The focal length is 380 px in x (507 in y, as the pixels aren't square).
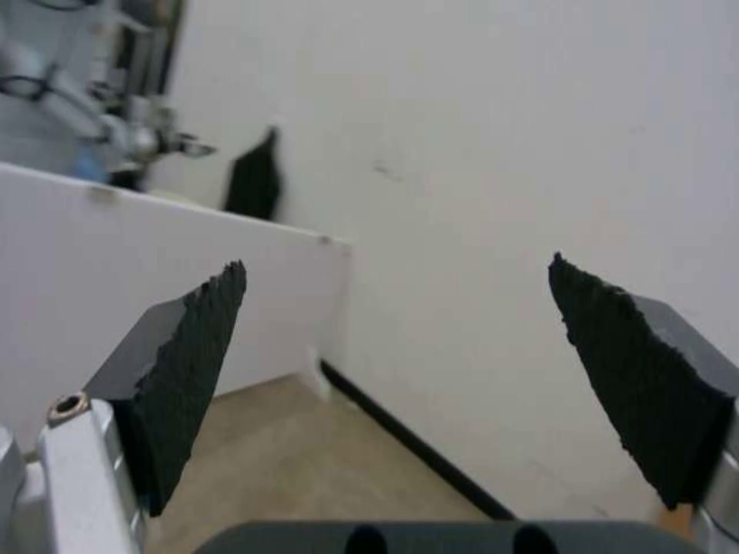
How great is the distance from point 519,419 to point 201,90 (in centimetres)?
170.7

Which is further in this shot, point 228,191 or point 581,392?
point 228,191

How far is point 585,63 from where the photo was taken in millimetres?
1047

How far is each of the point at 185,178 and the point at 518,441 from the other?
167.9 centimetres

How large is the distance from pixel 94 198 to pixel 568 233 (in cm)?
112.8

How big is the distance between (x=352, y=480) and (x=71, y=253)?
77.4cm

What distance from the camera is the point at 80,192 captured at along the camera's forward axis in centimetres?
60.9

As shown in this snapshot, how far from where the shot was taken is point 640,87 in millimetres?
990

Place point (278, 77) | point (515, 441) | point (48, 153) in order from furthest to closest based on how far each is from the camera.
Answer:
point (278, 77), point (515, 441), point (48, 153)

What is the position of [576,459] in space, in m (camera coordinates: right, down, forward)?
(0.593, 0.393, 1.068)

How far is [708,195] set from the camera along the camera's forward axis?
934mm

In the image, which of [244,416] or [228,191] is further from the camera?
[228,191]

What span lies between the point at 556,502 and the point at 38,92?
147.0 cm

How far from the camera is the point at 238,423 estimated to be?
1035mm

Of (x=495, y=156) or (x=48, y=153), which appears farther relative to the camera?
(x=495, y=156)

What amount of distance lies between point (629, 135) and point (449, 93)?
517mm

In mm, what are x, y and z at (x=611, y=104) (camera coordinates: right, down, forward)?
(662, -357, 1021)

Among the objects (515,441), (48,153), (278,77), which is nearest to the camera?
(48,153)

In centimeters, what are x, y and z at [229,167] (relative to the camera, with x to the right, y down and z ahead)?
(-63.3, -37.0, 167.3)

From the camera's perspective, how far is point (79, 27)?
35.77 inches

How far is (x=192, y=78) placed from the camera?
1.78 meters

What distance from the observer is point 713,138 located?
92.8cm

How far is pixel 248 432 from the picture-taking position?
1.02m
